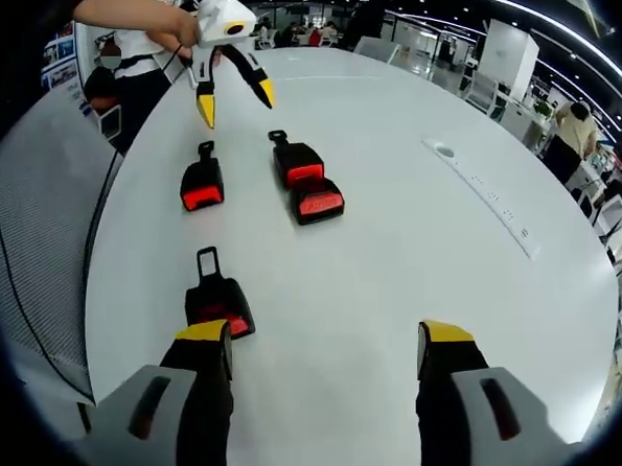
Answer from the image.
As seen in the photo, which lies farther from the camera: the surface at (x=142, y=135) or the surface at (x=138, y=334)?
The surface at (x=142, y=135) is more distant.
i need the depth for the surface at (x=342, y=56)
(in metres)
The camera is 0.97 meters from the surface at (x=342, y=56).
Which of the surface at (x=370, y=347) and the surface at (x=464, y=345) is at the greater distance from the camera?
Farther: the surface at (x=370, y=347)
